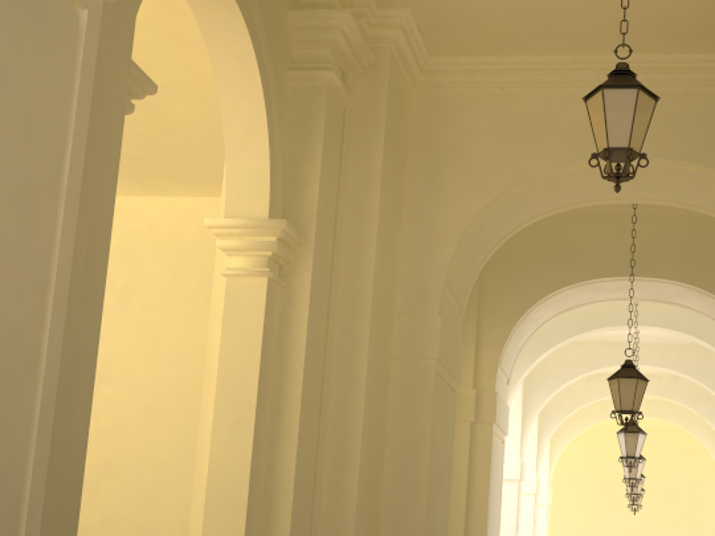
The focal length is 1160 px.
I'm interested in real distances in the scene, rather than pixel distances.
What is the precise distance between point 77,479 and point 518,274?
1064 cm

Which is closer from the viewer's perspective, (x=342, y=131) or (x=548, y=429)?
(x=342, y=131)

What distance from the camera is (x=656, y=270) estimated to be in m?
15.4

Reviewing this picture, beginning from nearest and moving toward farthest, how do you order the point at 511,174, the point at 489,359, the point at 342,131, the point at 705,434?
the point at 342,131
the point at 511,174
the point at 489,359
the point at 705,434

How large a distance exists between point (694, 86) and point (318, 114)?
378cm

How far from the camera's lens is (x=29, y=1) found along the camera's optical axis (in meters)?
4.01

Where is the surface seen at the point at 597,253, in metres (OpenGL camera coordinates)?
(3.27, 0.20, -15.64)

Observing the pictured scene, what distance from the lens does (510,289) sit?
15797 millimetres

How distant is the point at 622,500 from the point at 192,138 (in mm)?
25084

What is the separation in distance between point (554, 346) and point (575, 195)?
8823mm

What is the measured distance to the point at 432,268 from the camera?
37.4ft

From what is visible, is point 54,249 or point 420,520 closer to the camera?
point 54,249

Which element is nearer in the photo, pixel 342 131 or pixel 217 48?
pixel 217 48

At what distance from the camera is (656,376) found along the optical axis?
90.7 ft

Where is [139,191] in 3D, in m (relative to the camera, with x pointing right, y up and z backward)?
(-3.12, 1.08, -17.25)

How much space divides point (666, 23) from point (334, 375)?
14.4 feet

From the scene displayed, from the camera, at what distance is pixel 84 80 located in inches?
172

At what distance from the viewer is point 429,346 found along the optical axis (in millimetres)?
11164

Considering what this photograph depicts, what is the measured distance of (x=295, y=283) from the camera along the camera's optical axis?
979cm

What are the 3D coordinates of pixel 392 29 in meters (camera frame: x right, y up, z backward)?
(0.34, 2.17, -10.93)

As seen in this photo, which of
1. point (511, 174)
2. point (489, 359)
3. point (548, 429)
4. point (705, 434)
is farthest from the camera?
point (705, 434)

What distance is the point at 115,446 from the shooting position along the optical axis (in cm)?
1656

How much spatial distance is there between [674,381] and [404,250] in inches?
699
